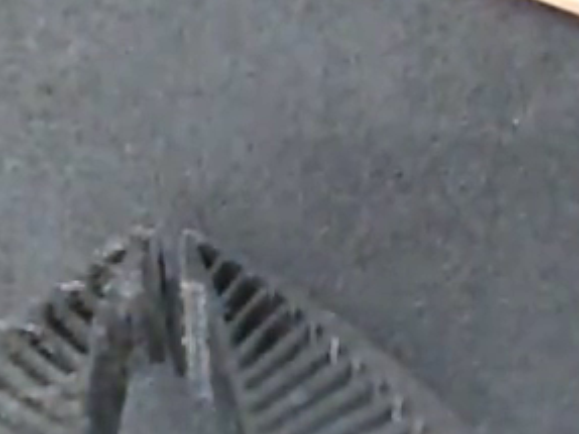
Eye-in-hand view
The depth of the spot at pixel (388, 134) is 13.2 centimetres.
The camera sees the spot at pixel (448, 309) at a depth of 13.7 centimetres.
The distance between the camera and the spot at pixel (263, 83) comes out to 12.9 centimetres.
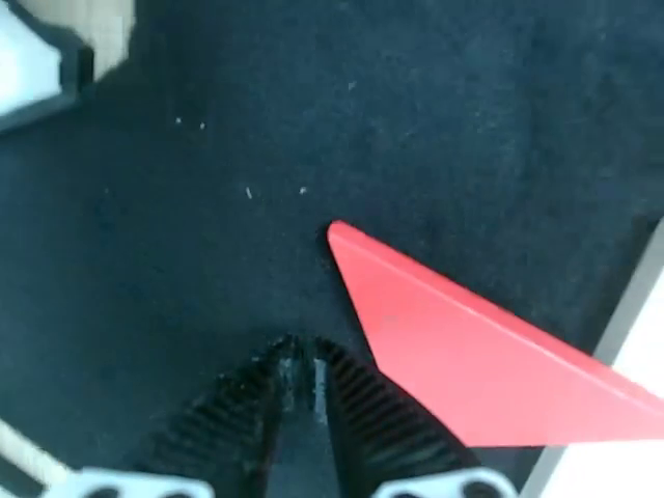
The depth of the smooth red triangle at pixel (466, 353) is 13.7 centimetres.
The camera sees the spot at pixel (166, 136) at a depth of 11.5 centimetres.
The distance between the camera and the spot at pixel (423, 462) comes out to 7.8 centimetres.
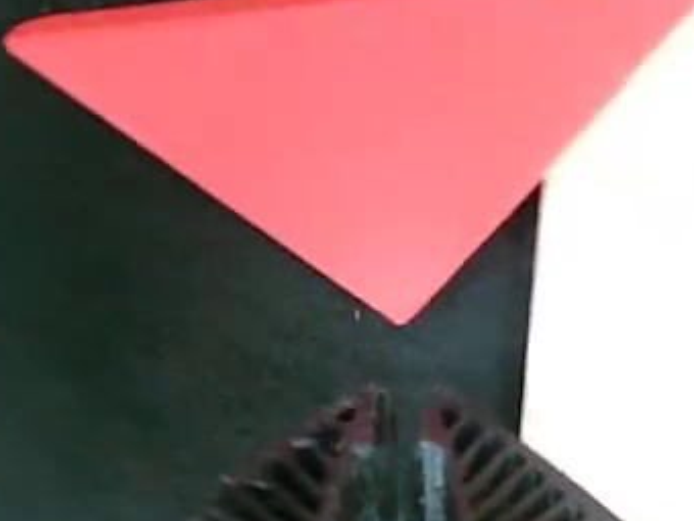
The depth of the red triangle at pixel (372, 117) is 13.7 centimetres.
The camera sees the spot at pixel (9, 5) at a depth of 14.2 centimetres.
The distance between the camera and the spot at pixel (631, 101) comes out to 13.1 centimetres.
